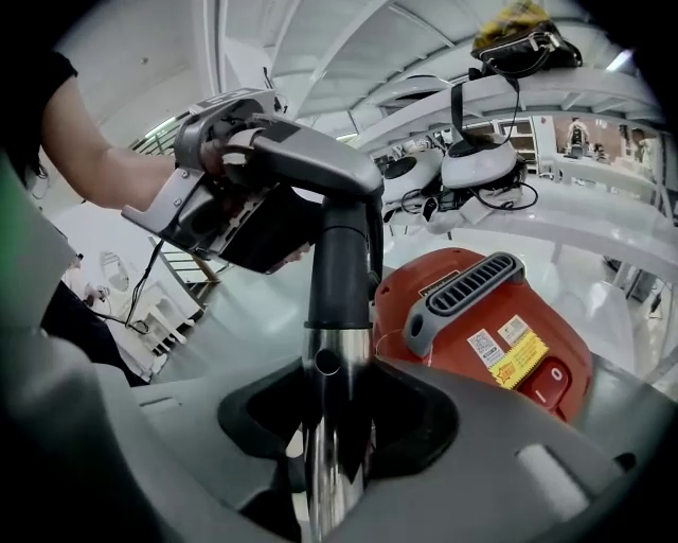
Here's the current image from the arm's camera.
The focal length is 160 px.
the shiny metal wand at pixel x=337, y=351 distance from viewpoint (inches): 3.0
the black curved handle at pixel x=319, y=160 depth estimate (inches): 2.7
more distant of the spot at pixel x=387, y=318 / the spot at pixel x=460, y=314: spot at pixel x=387, y=318
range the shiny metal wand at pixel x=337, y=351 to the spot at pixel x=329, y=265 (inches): 1.8
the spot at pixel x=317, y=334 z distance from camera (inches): 3.2
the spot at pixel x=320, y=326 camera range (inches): 3.2
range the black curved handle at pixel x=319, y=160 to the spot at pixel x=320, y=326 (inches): 3.3
